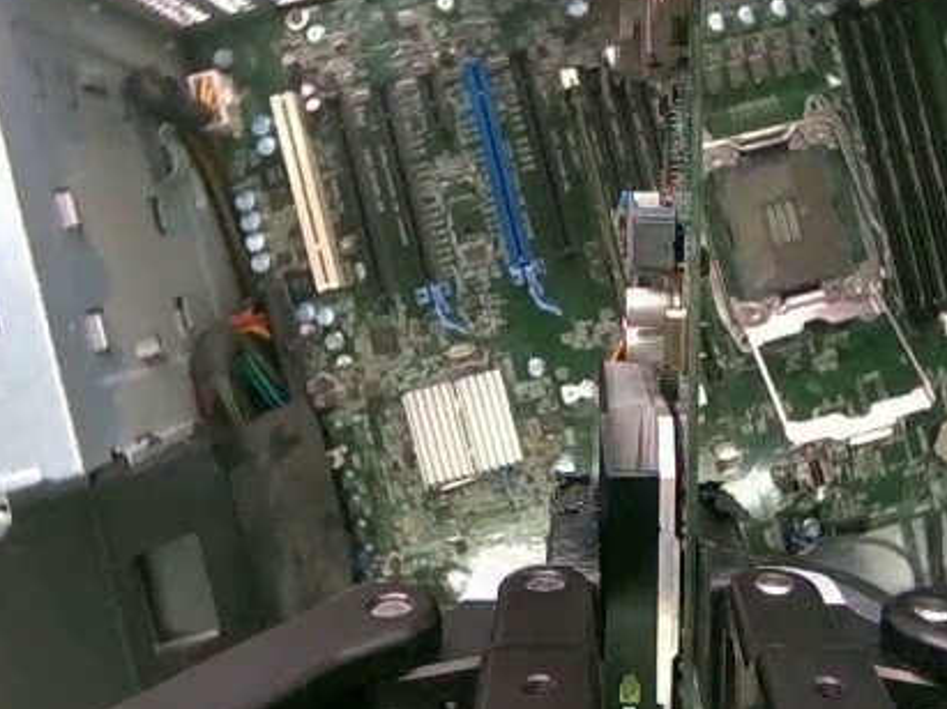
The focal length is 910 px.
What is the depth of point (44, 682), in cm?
24.6
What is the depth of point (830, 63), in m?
0.404
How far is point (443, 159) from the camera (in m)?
0.398
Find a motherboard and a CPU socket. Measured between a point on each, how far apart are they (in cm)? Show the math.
Motherboard: pixel (434, 141), depth ≈ 39.8 cm
CPU socket: pixel (789, 212), depth ≈ 40.1 cm
Gap across the image ≈ 15.9 cm
Depth gap = 40.1 - 39.8 = 0.3 cm
Total distance = √(gap across the image² + depth gap²) = √(15.9² + 0.3²) = 15.9 cm
